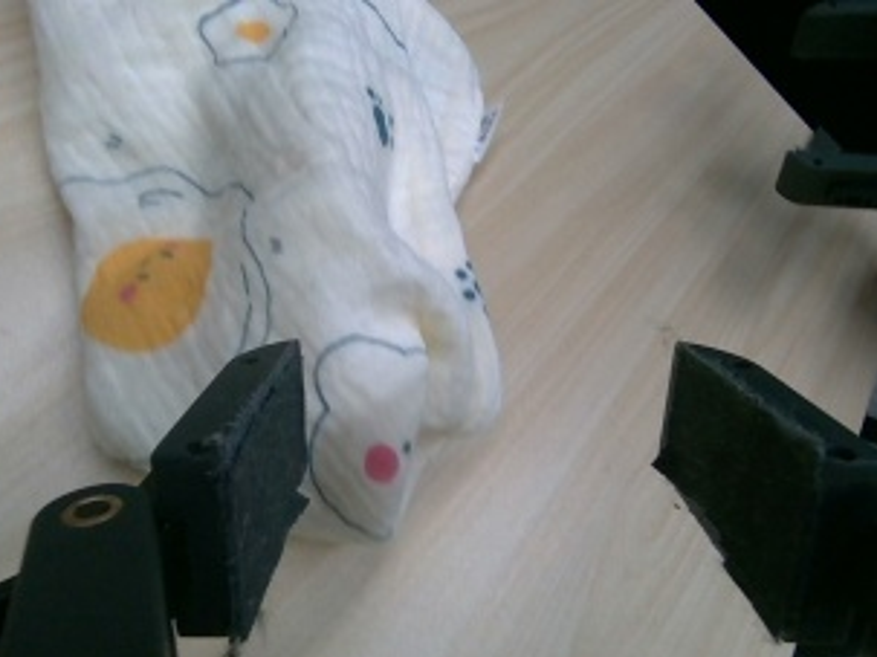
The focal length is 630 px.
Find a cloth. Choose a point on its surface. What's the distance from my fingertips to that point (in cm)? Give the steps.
Where the fingertips would meet: pixel (485, 389), depth ≈ 11.4 cm
Cloth: pixel (261, 123), depth ≈ 15.2 cm
Forward = object depth - fingertip depth = 15.2 - 11.4 = 3.8 cm
Right of the fingertips ≈ -5.1 cm
Down from the fingertips ≈ -6.2 cm
Total distance = sqrt(forward^2 + right^2 + down^2) = sqrt(3.8^2 + (-5.1)^2 + (-6.2)^2) = 8.9 cm
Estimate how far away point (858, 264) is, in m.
0.349
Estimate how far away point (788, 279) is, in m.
0.311
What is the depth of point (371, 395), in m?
0.136
